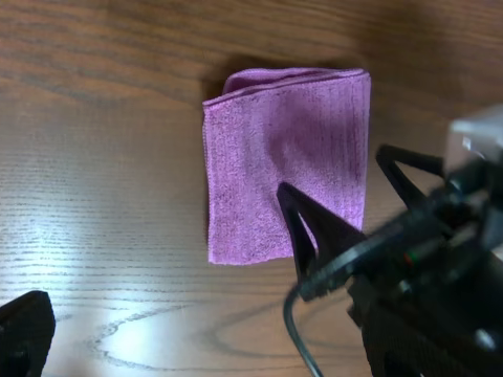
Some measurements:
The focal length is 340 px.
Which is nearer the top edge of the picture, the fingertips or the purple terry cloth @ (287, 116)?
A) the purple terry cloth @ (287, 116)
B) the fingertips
A) the purple terry cloth @ (287, 116)
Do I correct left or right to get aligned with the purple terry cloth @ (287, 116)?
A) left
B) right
B) right
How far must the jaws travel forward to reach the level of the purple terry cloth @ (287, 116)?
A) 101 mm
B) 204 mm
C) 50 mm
B) 204 mm
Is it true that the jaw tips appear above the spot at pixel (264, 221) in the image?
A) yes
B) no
B) no
